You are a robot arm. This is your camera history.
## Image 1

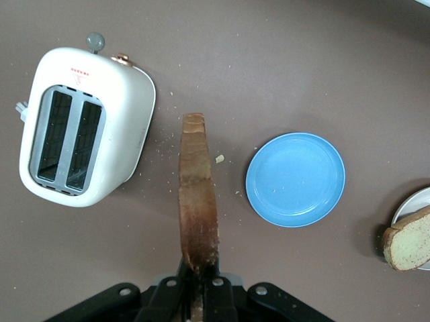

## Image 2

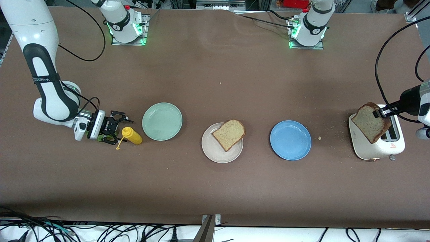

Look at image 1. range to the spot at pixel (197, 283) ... 13.2 cm.
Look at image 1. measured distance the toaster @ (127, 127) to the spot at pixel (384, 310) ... 71.2 cm.
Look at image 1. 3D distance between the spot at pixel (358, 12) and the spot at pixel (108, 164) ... 50.3 cm.
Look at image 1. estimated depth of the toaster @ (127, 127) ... 37.9 cm.
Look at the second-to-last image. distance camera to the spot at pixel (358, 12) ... 46.7 cm.
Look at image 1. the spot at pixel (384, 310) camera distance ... 62.1 cm.
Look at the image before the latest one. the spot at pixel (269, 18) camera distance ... 46.8 cm.
